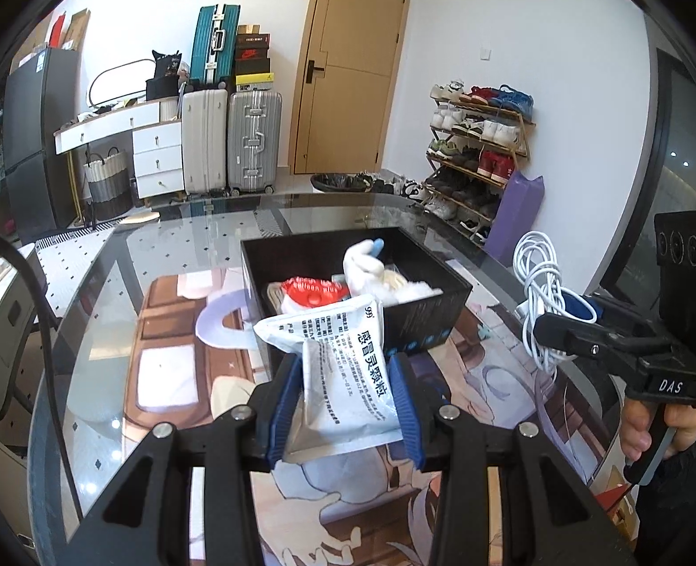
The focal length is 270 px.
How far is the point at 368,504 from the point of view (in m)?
0.133

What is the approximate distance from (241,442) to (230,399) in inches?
5.42

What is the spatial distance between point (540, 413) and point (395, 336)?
177mm

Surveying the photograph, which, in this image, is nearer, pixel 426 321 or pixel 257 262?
pixel 426 321

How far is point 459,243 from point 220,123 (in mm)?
1623

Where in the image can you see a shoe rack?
[477,146]

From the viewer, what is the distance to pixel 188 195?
155.5 cm

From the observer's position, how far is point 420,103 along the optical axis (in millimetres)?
1902

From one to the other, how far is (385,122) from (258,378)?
270.6 centimetres

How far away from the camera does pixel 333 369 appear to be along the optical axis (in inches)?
4.79

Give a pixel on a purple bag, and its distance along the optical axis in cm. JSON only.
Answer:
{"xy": [517, 212], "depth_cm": 119.3}

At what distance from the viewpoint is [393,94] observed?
7.009ft

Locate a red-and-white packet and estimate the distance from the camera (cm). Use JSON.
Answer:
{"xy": [315, 292], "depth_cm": 22.0}

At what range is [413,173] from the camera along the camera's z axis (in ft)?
7.271

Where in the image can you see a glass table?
[104,279]

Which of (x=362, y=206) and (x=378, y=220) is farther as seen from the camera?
(x=362, y=206)

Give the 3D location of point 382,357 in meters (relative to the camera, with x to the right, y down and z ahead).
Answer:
(0.016, 0.035, 0.127)

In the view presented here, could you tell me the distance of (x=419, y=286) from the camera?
0.217 m

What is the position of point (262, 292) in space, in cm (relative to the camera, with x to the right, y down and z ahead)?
(-8.2, 0.9, 25.5)

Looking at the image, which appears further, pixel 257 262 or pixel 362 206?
pixel 362 206

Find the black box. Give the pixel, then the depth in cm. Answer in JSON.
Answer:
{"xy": [419, 323], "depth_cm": 21.5}

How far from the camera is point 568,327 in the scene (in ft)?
0.366

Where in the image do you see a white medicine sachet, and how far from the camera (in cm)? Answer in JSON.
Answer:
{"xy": [348, 363], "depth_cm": 12.4}
